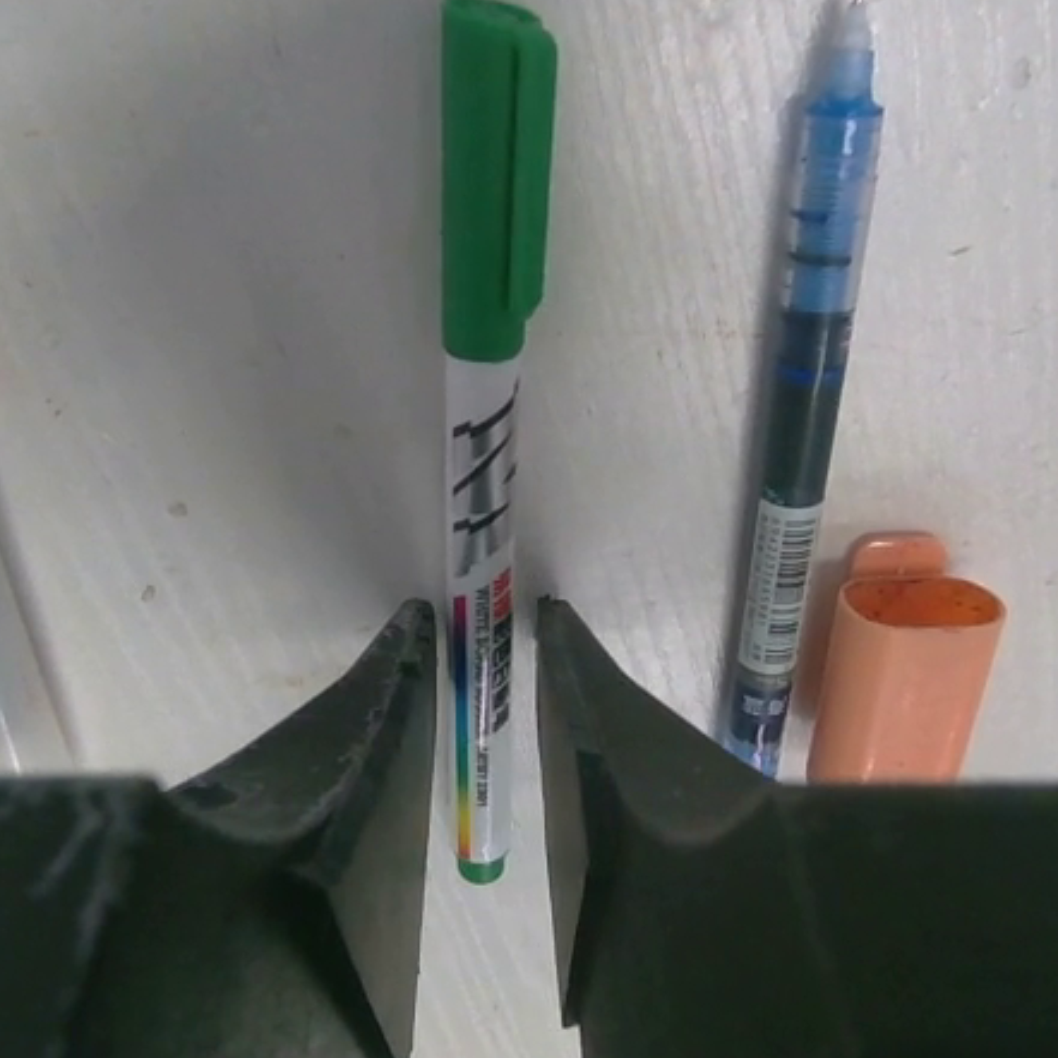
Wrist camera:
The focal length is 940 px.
[request] Estimate the green cap near (x=495, y=193)'s real width, not how big it looks in the image.
[reply] It measures about 13 mm.
[request] The uncapped blue pen is how far from the camera?
[reply] Depth: 126 mm.
[request] Which object has the greater depth, the orange cap near (x=903, y=684) or the green cap near (x=495, y=193)?
[reply] The orange cap is further.
[request] What would a ruler say the green cap near (x=495, y=193) is, lengthwise?
[reply] Estimated 41 mm.
